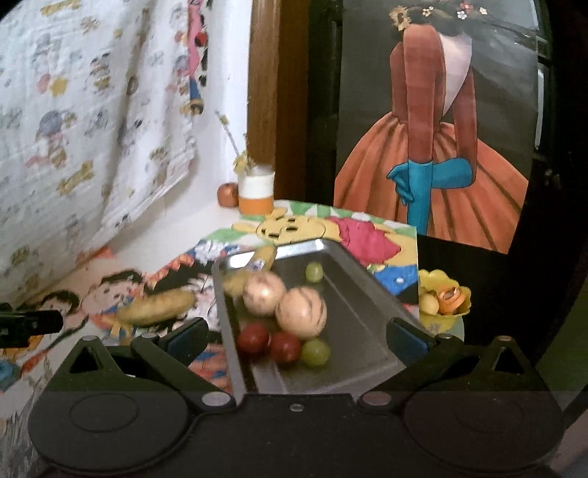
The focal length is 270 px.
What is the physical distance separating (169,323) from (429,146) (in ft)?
2.359

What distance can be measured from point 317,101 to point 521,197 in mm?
659

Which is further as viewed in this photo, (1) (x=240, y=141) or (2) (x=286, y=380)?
(1) (x=240, y=141)

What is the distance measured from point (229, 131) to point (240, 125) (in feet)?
0.110

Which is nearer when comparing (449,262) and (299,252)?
(299,252)

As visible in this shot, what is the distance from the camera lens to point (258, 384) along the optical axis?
0.731 feet

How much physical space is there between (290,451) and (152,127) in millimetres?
509

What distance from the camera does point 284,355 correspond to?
0.769 ft

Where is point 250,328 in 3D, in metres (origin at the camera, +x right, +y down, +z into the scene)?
(-0.045, 0.072, 0.253)

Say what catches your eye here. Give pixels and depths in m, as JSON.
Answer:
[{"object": "metal tray", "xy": [362, 294], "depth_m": 0.335}, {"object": "orange-and-white cup", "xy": [256, 192], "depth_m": 0.555}, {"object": "painting", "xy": [434, 128], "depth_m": 0.613}, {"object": "small orange ball", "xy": [228, 194], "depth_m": 0.609}, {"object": "banana", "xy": [265, 257], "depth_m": 0.369}, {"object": "yellow bowl", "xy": [446, 323], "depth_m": 0.576}]

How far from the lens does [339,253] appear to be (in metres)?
0.408

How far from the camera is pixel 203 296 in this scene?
0.332 m

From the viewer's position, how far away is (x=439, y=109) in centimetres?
58.4

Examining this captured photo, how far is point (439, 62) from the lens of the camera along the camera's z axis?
0.521 meters

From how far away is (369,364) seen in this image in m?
0.239

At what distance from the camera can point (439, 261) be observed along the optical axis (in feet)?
2.508

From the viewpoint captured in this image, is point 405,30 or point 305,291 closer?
point 305,291

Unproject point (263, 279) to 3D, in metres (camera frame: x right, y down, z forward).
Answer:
(-0.036, 0.027, 0.291)
